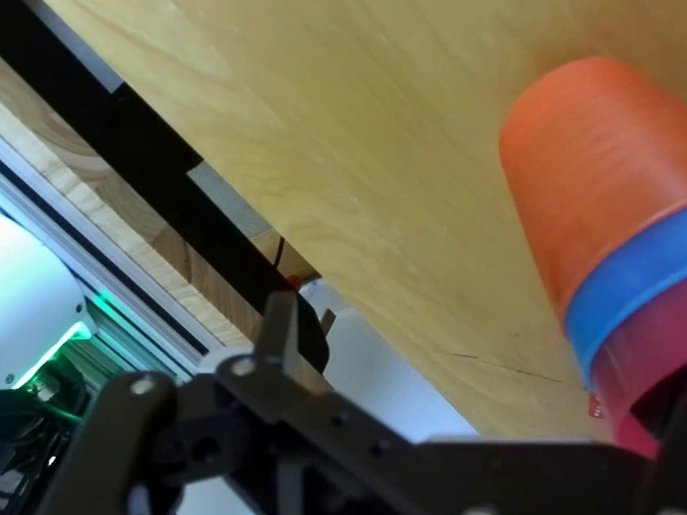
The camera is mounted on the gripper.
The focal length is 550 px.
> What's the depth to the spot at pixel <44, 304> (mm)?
Estimated at 453 mm.
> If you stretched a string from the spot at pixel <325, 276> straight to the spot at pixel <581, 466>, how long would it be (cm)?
Best guess: 27.2 cm.
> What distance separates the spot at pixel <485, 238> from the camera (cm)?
I'd say 28.6 cm.
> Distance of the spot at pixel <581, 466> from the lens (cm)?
Close to 9.0 cm.
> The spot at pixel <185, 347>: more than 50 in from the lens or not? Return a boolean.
False
